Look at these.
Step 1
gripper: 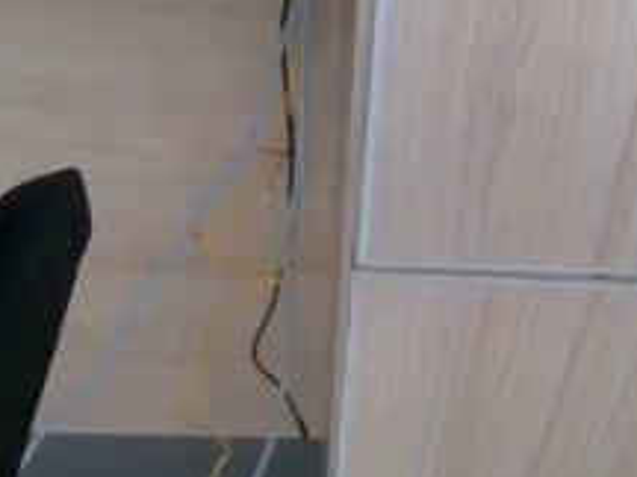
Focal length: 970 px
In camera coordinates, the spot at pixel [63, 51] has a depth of 85 cm.
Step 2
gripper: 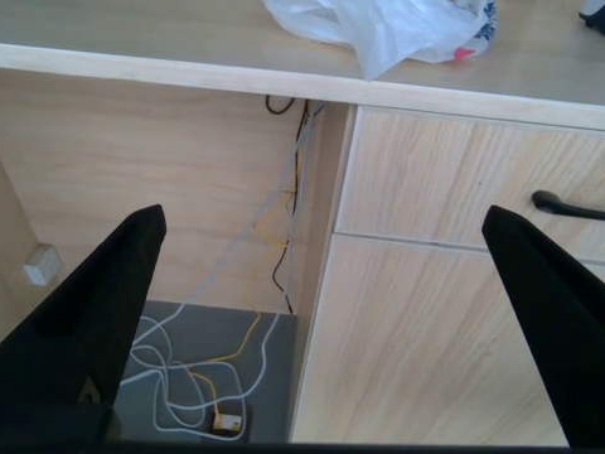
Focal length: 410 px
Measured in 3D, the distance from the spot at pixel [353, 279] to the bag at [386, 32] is 24 cm.
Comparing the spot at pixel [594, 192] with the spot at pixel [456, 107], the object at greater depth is the spot at pixel [594, 192].
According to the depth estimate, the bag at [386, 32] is 26 cm from the camera.
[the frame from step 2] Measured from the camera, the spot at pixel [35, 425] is 6 cm away.
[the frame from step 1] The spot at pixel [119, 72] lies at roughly 87 cm from the camera.
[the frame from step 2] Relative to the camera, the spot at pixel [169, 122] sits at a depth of 84 cm.
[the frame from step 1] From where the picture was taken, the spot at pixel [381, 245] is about 36 cm away.
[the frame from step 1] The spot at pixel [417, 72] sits 30 cm from the camera.
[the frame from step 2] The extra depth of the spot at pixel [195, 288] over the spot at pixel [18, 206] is 18 cm.
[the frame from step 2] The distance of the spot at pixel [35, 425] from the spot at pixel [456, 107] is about 30 cm.
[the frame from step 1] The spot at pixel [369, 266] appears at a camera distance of 36 cm.
